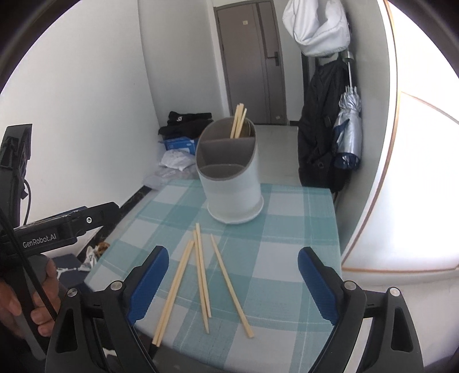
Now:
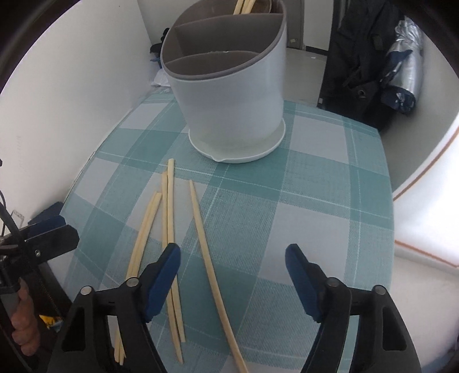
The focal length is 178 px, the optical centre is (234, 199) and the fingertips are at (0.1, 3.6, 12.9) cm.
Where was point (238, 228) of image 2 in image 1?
[240, 255]
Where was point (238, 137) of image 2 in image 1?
[237, 210]
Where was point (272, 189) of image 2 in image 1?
[257, 235]
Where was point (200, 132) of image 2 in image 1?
[217, 207]
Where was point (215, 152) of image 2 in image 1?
[225, 218]
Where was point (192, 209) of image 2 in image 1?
[213, 248]
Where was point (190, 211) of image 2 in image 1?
[212, 249]
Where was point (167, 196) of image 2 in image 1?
[198, 243]
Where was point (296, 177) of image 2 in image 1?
[271, 227]
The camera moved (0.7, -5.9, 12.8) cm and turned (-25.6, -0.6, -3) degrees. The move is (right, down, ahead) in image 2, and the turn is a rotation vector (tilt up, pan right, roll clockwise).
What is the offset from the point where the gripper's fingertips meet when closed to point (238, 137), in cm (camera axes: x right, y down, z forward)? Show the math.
In image 1: (237, 210)
Lens distortion: too large to triangulate
Depth by eye ≈ 14.8 cm
Right of the camera ≈ 0.4 cm
Down from the camera ≈ -5.4 cm
Offset = (right, down, depth) - fingertips = (0.4, -5.4, 14.8) - (0.1, 3.6, 12.9) = (0.3, -9.0, 1.9) cm
Between the fingers? no
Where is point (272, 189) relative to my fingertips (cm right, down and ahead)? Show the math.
In image 1: (257, 235)
Lens distortion: too large to triangulate
Depth by eye ≈ 16.0 cm
Right of the camera = (x - centre x) · depth / focal length = (272 - 234) · 16.0 / 178 = 3.4 cm
Down from the camera = (y - centre y) · depth / focal length = (189 - 199) · 16.0 / 178 = -0.9 cm
Offset = (right, down, depth) - fingertips = (3.4, -0.9, 16.0) - (0.1, 3.6, 12.9) = (3.3, -4.5, 3.1) cm
Between the fingers? no
